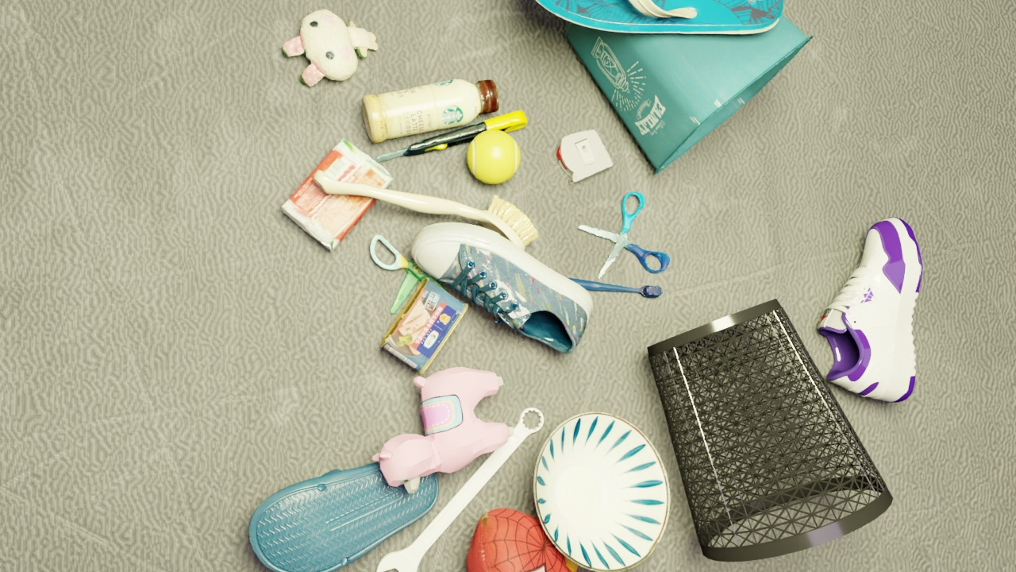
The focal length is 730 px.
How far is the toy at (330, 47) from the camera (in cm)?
87.3
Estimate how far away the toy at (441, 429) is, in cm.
81.7
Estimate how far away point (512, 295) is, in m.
0.803
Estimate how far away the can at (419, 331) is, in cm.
84.7
